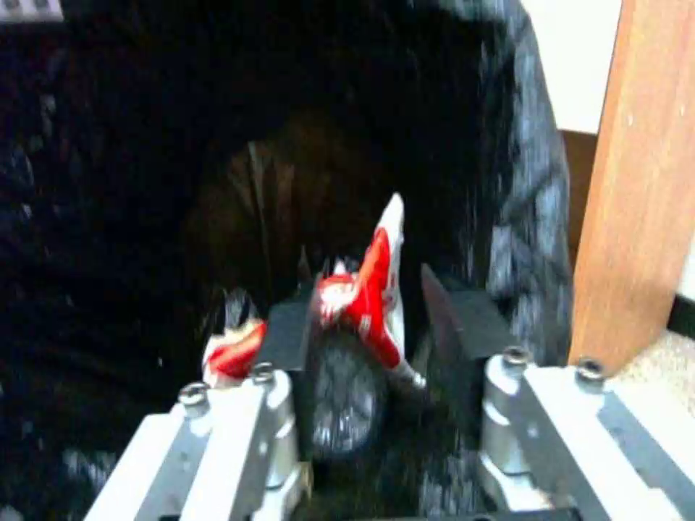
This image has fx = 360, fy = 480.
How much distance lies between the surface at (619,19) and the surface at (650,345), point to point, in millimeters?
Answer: Straight line: 417 mm.
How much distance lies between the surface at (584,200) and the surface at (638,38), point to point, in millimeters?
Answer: Straight line: 123 mm.
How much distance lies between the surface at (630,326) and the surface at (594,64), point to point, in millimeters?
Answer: Straight line: 302 mm.
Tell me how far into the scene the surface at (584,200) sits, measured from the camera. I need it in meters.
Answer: The depth is 0.390 m.
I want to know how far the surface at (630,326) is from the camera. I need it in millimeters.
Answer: I'd say 501 mm.
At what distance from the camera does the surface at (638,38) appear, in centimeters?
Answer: About 34.5 cm.
